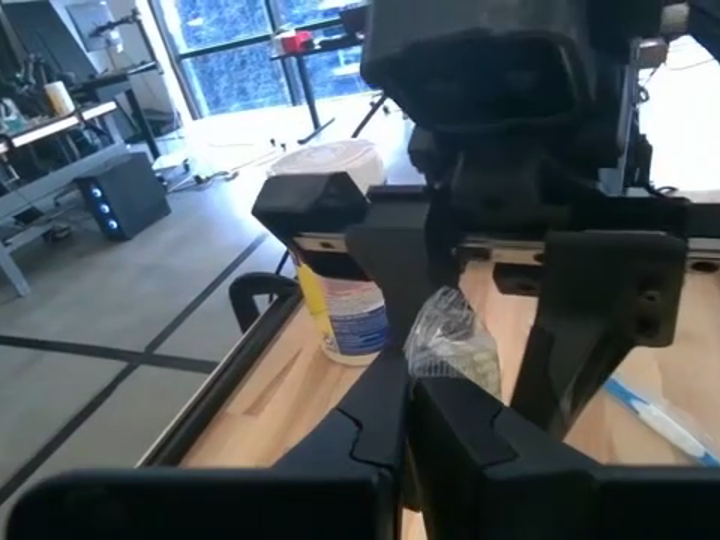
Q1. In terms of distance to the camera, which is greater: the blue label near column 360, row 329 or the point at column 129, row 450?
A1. the point at column 129, row 450

